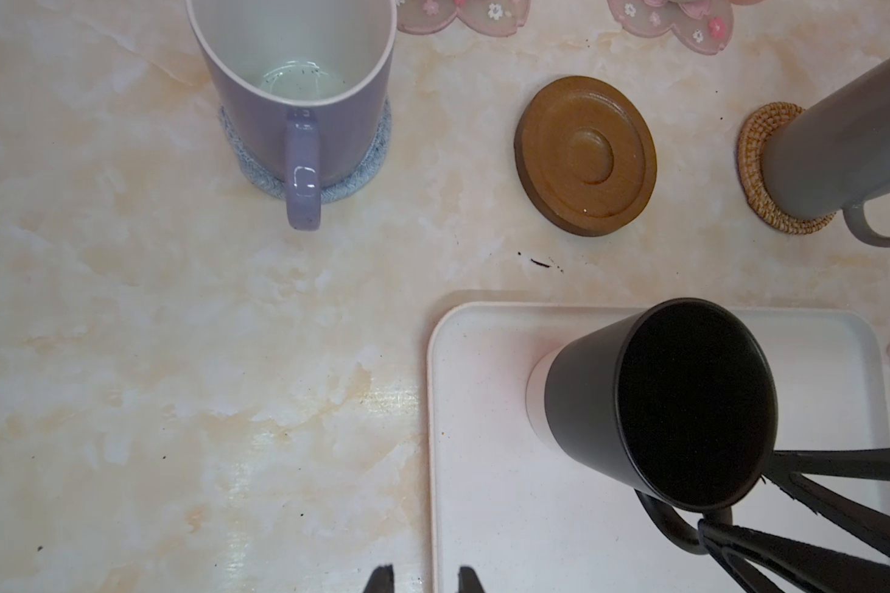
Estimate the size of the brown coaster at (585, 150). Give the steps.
Real span ≈ 10.8 cm
Opposite edges: (544, 87), (624, 224)
Apparent span = √((624 − 544)² + (224 − 87)²) = 159 px
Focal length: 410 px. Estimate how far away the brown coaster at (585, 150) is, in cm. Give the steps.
Depth = focal length × real span / apparent span = 410 × 10.8 / 159 = 27.8 cm
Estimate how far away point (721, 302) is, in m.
0.32
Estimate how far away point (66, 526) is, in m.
0.22
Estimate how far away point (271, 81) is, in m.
0.25
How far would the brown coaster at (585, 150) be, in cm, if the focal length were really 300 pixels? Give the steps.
Depth = focal length × real span / apparent span = 300 × 10.8 / 159 = 20.4 cm
